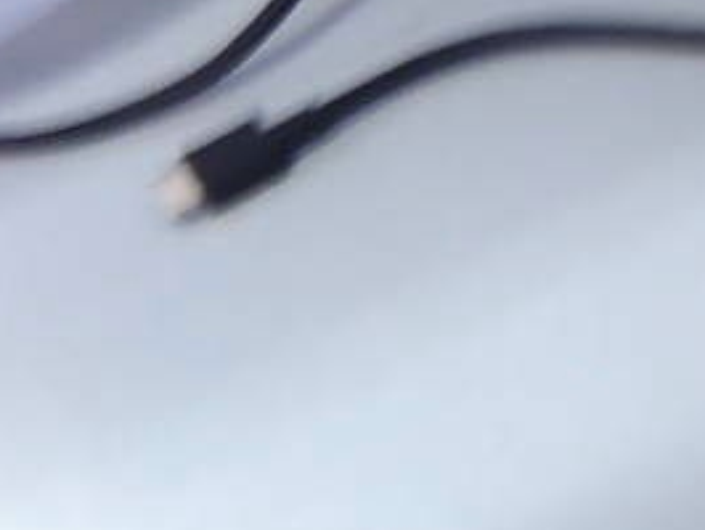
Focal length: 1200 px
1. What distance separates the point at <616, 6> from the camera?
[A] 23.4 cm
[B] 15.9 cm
A
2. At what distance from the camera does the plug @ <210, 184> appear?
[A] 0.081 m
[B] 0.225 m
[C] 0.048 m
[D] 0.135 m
B
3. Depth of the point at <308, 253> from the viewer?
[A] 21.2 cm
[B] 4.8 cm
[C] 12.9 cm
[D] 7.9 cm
A
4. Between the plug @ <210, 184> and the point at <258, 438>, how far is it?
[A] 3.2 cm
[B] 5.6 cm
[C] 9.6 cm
B
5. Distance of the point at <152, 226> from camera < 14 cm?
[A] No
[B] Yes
A
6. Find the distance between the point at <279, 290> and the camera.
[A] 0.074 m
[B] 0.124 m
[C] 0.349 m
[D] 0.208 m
D
